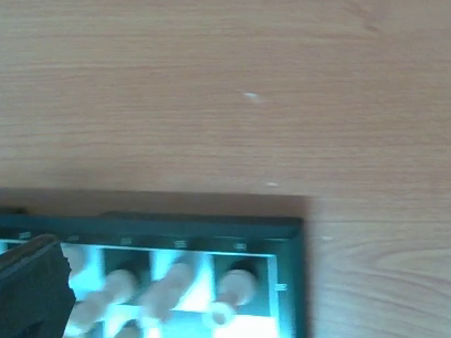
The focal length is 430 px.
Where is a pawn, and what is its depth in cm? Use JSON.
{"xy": [237, 284], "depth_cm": 20.6}
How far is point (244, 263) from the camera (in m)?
0.215
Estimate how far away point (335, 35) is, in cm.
21.2
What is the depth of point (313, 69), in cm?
21.6
